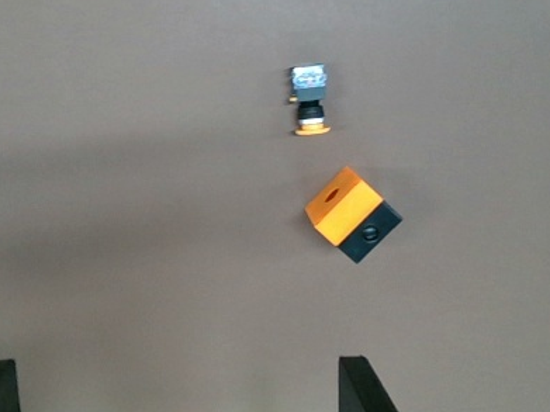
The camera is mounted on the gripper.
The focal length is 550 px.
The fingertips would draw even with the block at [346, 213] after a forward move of 41.1 centimeters.
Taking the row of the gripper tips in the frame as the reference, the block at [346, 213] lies above it.
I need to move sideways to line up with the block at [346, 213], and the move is 15.5 centimeters to the right.
